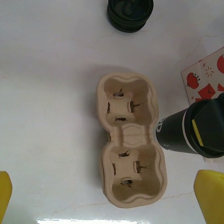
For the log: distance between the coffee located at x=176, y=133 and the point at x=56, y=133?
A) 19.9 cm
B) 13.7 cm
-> A
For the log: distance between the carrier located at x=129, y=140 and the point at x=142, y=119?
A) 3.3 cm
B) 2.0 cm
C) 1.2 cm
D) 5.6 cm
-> D
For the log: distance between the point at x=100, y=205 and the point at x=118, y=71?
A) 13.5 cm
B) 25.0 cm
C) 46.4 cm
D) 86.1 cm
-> B
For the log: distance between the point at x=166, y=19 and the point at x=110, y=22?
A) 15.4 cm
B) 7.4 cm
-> A
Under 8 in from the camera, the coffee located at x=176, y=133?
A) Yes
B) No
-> B
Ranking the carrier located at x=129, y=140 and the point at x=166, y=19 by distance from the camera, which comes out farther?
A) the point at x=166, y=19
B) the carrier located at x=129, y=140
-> A
